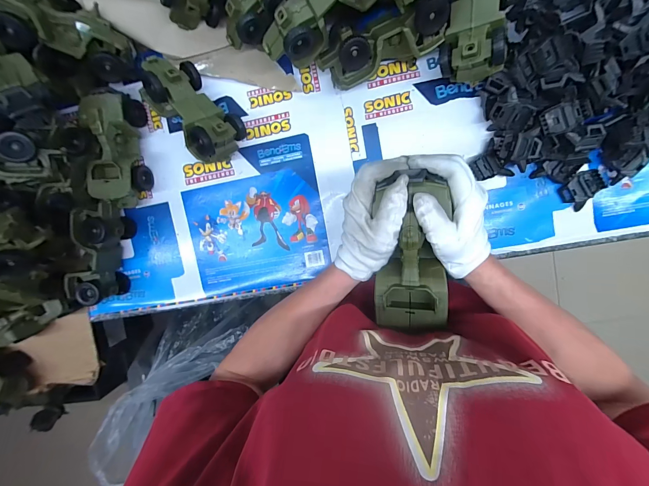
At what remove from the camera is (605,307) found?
3.474 feet

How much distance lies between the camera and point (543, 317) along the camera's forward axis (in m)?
0.314

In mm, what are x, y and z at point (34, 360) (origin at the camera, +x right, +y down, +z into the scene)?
(-619, 251, 638)

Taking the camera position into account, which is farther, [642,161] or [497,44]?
[642,161]

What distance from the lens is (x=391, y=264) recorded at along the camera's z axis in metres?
0.347

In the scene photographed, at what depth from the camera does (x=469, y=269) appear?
328mm

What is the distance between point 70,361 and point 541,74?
0.975 meters

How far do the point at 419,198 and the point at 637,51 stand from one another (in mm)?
386

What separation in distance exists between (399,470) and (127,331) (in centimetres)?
137.1

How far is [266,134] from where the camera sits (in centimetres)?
53.3

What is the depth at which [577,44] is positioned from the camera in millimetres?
394

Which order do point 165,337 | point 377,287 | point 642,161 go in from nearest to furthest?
point 377,287
point 642,161
point 165,337

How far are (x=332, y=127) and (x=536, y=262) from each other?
1.088m

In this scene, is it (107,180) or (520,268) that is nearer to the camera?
(107,180)

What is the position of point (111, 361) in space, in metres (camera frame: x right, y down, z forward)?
(-0.823, 0.459, 1.156)

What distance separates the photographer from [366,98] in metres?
0.507

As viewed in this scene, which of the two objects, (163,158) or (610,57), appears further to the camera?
(163,158)

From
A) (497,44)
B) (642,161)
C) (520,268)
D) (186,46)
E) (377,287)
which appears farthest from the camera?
(520,268)

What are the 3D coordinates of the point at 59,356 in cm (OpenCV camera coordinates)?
(-54.8, 23.5, 61.9)

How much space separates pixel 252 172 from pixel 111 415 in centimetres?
62.3

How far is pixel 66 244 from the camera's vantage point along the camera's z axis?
534mm

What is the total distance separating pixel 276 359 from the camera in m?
0.343

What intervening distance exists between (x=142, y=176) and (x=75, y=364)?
0.413m
